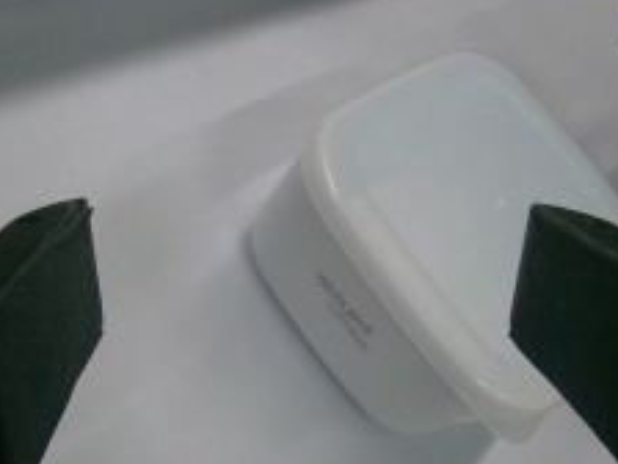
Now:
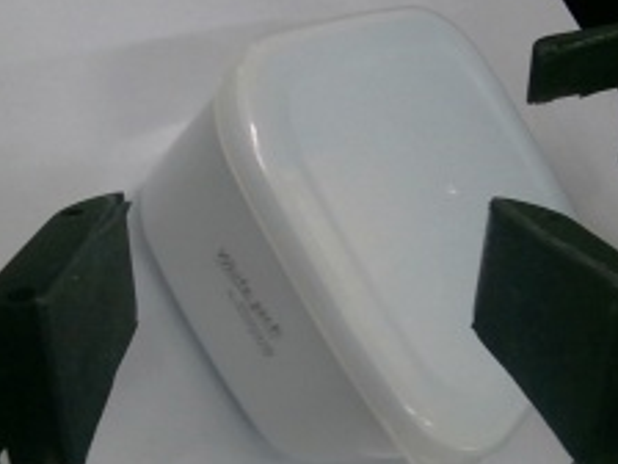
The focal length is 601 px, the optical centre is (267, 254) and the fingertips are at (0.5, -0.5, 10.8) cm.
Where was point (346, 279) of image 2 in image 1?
[416, 284]
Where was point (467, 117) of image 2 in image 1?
[512, 136]
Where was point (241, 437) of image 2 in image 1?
[352, 419]
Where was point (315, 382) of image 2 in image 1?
[405, 367]
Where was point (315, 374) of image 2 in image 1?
[404, 361]
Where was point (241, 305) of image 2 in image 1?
[339, 313]
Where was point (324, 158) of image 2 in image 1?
[387, 189]
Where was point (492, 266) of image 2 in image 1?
[532, 274]
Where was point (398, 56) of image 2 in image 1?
[446, 95]
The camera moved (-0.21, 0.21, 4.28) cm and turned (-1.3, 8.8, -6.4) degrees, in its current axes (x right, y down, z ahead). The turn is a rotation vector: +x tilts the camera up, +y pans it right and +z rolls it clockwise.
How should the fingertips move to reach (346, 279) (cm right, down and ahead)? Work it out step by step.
Match in image 1: (416, 284)
Lens distortion: small
With the camera's turn undone = (416, 284) rotated by (1.3, -8.8, 6.4) degrees = (318, 281)
Parallax in x = 318 - 346 = -28 px
Pixels from centre = 318 - 267 = 51 px
Depth = (focal length · move right - pixels from centre · move ahead) / parallax = (601 · (-0.21) - 51 · 4.28) / (-28) = (-126.21 - 218.28) / (-28) = -344.49 / (-28) = 12.3 cm
Right of the camera = (x - centre x) · depth / focal length = (346 - 267) · 12.3 / 601 = 1.6 cm
Down from the camera = (y - centre y) · depth / focal length = (279 - 254) · 12.3 / 601 = 0.5 cm
Offset = (right, down, depth) - fingertips = (1.6, 0.5, 12.3) - (0.5, -0.5, 10.8) = (1.1, 1.0, 1.5) cm
Between the fingers? maybe
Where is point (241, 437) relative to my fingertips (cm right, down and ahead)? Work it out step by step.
Match in image 1: (352, 419)
Lens distortion: small
With the camera's turn undone = (352, 419) rotated by (1.3, -8.8, 6.4) degrees = (241, 406)
Parallax in y = 406 - 437 = -31 px
Pixels from centre = 406 - 254 = 152 px
Depth = (focal length · move down - pixels from centre · move ahead) / parallax = (601 · 0.21 - 152 · 4.28) / (-31) = (126.21 - 650.56) / (-31) = -524.35 / (-31) = 16.9 cm
Right of the camera = (x - centre x) · depth / focal length = (241 - 267) · 16.9 / 601 = -0.7 cm
Down from the camera = (y - centre y) · depth / focal length = (437 - 254) · 16.9 / 601 = 5.1 cm
Offset = (right, down, depth) - fingertips = (-0.7, 5.1, 16.9) - (0.5, -0.5, 10.8) = (-1.2, 5.6, 6.1) cm
Between the fingers? no
